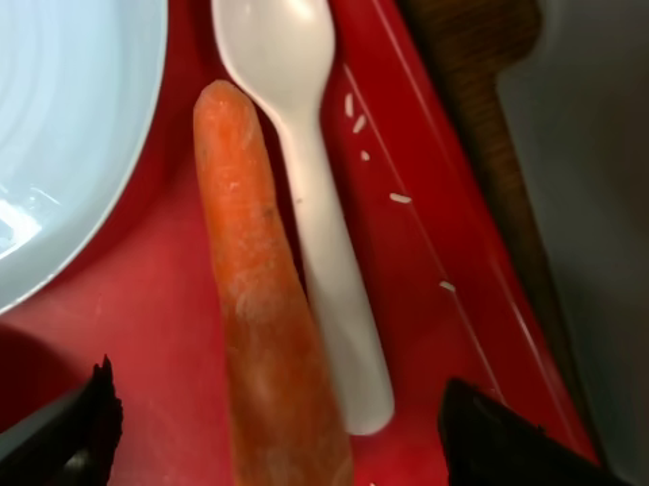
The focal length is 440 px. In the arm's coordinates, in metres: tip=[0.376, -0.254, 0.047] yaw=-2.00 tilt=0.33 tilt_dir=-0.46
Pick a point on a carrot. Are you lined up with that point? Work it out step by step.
Carrot: pixel (288, 438)
Where the gripper would land: (274, 363)
Error right in the image: about 0.003 m
Error up in the image: about -0.019 m
Image right, in the arm's axes = (cos(yaw), sin(yaw)) = (cos(-2.00), sin(-2.00)) = (-0.416, -0.909)
Image up, in the arm's axes = (-sin(yaw), cos(yaw)) = (0.909, -0.416)
Move = error right * image right + error up * image up = 0.003 * (-0.416, -0.909) + (-0.019) * (0.909, -0.416) = (-0.019, 0.005) m
Goal = tip + move = (0.376, -0.254) + (-0.019, 0.005) = (0.357, -0.249) m
Length of the move = sqrt((-0.019)^2 + 0.005^2) = 0.01965 m
Lined up (within 0.02 m)? 0.01965 < 0.02, so yes
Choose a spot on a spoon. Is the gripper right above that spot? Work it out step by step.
Spoon: pixel (273, 33)
Where the gripper would land: (274, 363)
Error right in the image: about -0.002 m
Error up in the image: about 0.088 m
Image right, in the arm's axes = (cos(yaw), sin(yaw)) = (cos(-2.00), sin(-2.00)) = (-0.416, -0.909)
Image up, in the arm's axes = (-sin(yaw), cos(yaw)) = (0.909, -0.416)
Move = error right * image right + error up * image up = -0.002 * (-0.416, -0.909) + 0.088 * (0.909, -0.416) = (0.081, -0.035) m
Goal = tip + move = (0.376, -0.254) + (0.081, -0.035) = (0.457, -0.289) m
Length of the move = sqrt(0.081^2 + (-0.035)^2) = 0.088 m
Lined up (within 0.02 m)? 0.088 >= 0.02, so no
